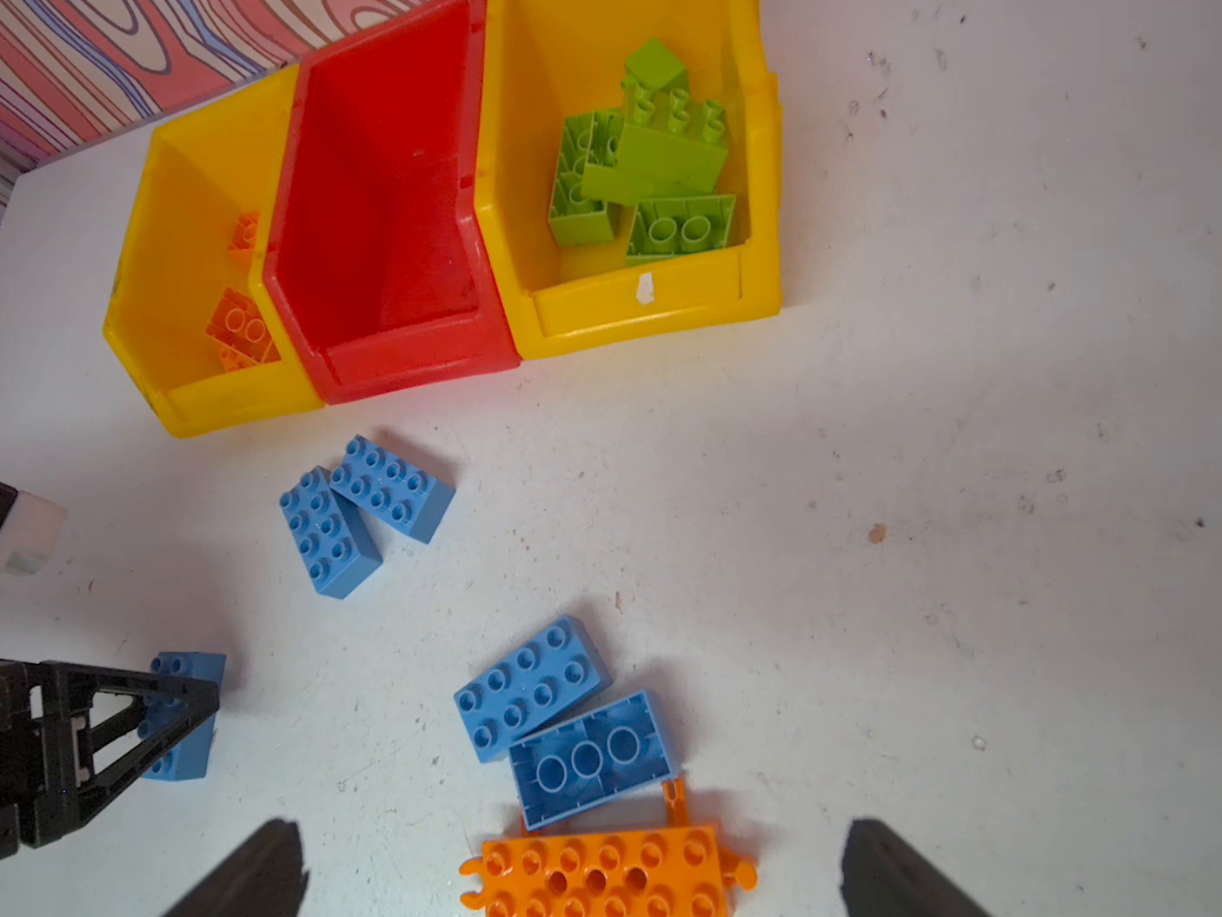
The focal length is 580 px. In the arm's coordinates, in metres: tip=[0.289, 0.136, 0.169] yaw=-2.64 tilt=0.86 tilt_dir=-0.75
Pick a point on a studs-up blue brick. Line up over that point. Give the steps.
Studs-up blue brick: at (554, 671)
Where the gripper would land: (710, 788)
Offset right in the image ≈ -0.060 m
Offset up in the image ≈ 0.043 m
Image right, in the arm's axes = (cos(yaw), sin(yaw)) = (cos(-2.64), sin(-2.64)) = (-0.877, -0.481)
Image up, in the arm's axes = (-sin(yaw), cos(yaw)) = (0.481, -0.877)
Move = offset right × image right + offset up × image up = -0.060 × (-0.877, -0.481) + 0.043 × (0.481, -0.877) = (0.073, -0.009) m
New position = tip + move = (0.289, 0.136) + (0.073, -0.009) = (0.362, 0.127) m
Distance to move = √(0.073² + (-0.009)²) = 0.074 m
Lined up already (within 0.02 m)? 0.074 ≥ 0.02, so no
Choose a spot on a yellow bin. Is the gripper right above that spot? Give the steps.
Yellow bin: at (560, 45)
Where the gripper would land: (710, 788)
Offset right in the image ≈ -0.047 m
Offset up in the image ≈ 0.347 m
Image right, in the arm's axes = (cos(yaw), sin(yaw)) = (cos(-2.64), sin(-2.64)) = (-0.877, -0.481)
Image up, in the arm's axes = (-sin(yaw), cos(yaw)) = (0.481, -0.877)
Move = offset right × image right + offset up × image up = -0.047 × (-0.877, -0.481) + 0.347 × (0.481, -0.877) = (0.208, -0.282) m
New position = tip + move = (0.289, 0.136) + (0.208, -0.282) = (0.497, -0.146) m
Distance to move = √(0.208² + (-0.282)²) = 0.350 m
Lined up (within 0.02 m)? 0.350 ≥ 0.02, so no
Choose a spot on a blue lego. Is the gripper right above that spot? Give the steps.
Blue lego: at (381, 483)
Where the gripper would land: (710, 788)
Offset right in the image ≈ -0.160 m
Offset up in the image ≈ 0.137 m
Image right, in the arm's axes = (cos(yaw), sin(yaw)) = (cos(-2.64), sin(-2.64)) = (-0.877, -0.481)
Image up, in the arm's axes = (-sin(yaw), cos(yaw)) = (0.481, -0.877)
Move = offset right × image right + offset up × image up = -0.160 × (-0.877, -0.481) + 0.137 × (0.481, -0.877) = (0.206, -0.043) m
New position = tip + move = (0.289, 0.136) + (0.206, -0.043) = (0.495, 0.093) m
Distance to move = √(0.206² + (-0.043)²) = 0.210 m
Lined up (within 0.02 m)? 0.210 ≥ 0.02, so no
